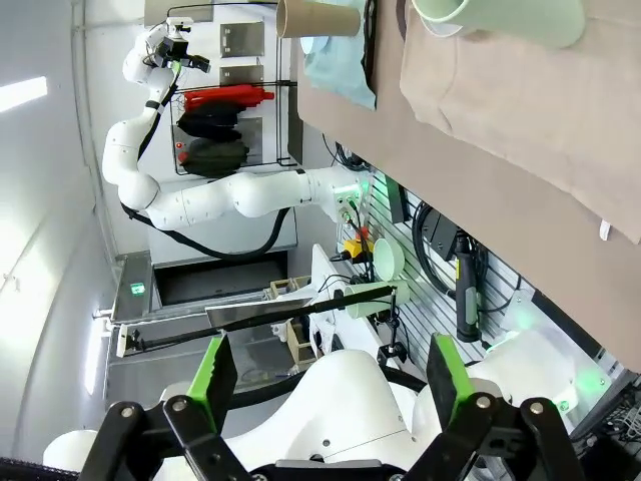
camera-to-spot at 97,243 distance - 3.55 meters.
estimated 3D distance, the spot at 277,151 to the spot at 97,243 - 2.49 meters.
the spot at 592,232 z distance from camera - 0.29 meters.
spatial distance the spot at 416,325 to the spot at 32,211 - 2.77 meters.
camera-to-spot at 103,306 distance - 3.53 meters.
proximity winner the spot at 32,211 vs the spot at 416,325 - The spot at 416,325.
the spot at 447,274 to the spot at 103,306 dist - 3.96 meters.
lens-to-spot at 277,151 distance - 4.51 meters.
